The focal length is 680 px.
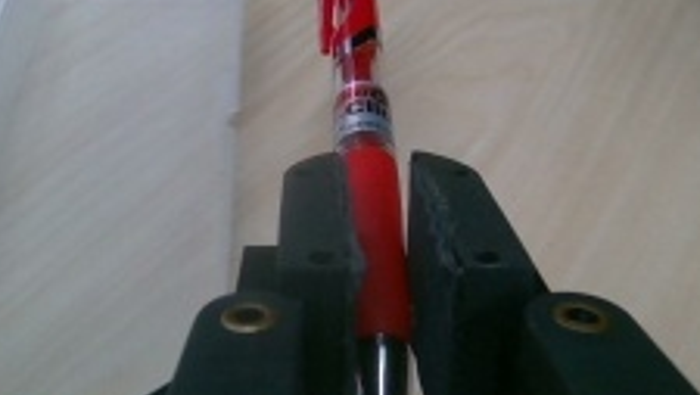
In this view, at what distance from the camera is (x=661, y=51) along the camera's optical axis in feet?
0.79

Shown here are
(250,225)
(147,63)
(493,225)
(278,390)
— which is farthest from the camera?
(147,63)

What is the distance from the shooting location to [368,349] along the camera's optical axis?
91 mm

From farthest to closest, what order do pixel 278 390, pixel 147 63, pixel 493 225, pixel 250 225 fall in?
pixel 147 63 > pixel 250 225 > pixel 493 225 > pixel 278 390

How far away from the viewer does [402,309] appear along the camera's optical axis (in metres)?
0.10

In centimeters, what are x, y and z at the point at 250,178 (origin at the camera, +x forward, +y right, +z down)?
(19.5, -2.9, -0.6)

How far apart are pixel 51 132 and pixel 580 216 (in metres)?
0.16

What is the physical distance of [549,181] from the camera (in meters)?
0.20

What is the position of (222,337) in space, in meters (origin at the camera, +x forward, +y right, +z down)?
(0.068, -0.013, 0.014)

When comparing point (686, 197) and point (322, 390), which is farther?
point (686, 197)

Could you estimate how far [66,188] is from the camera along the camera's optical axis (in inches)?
7.38

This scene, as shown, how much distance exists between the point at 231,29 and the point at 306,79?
0.03m

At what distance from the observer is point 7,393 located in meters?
0.16

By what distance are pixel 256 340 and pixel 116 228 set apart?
12.7 cm

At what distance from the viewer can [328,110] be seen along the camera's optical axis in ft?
0.69

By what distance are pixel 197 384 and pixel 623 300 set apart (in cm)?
15.0

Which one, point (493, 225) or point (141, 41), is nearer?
point (493, 225)

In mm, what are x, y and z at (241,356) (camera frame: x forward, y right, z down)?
(65, -11, 15)

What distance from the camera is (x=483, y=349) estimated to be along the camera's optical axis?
78mm

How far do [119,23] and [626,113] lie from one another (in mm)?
172

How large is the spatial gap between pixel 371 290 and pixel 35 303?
11.1cm

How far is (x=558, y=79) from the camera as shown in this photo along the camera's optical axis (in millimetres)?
228

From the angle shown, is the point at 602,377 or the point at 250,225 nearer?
the point at 602,377
